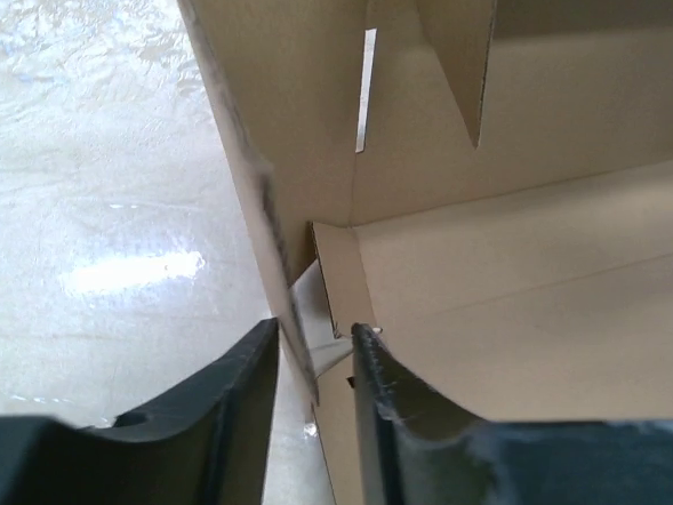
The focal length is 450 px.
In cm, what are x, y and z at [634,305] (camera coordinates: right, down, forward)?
(17.6, 3.1, 25.8)

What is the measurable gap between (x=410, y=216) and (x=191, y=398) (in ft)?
0.611

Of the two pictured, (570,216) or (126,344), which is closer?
(126,344)

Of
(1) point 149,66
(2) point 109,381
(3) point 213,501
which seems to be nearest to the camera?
(3) point 213,501

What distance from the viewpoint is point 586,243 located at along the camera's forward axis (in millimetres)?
259

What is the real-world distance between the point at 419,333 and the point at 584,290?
10.2cm

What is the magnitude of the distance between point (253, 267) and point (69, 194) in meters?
0.103

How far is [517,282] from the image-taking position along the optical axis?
0.252m

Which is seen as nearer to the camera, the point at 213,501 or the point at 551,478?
the point at 551,478

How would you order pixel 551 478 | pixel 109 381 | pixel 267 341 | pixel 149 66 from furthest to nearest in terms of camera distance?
pixel 149 66 → pixel 109 381 → pixel 267 341 → pixel 551 478

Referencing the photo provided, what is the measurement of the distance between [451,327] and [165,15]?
9.32 inches

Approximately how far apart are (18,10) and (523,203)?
0.299m

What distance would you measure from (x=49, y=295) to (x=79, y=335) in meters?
0.025

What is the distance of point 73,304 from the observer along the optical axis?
0.226m

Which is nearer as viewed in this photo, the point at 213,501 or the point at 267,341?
the point at 213,501

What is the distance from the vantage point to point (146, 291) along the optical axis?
23.1cm

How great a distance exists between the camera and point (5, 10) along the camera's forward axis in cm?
24.1

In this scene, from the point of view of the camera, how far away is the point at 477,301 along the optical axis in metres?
0.248

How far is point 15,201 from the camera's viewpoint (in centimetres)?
22.9

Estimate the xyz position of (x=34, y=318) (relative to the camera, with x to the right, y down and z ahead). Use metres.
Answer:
(-0.152, 0.033, 0.223)

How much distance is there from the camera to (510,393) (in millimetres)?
244

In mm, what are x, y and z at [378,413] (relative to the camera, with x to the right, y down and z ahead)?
(7, 28, 77)

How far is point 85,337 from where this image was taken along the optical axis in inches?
8.84
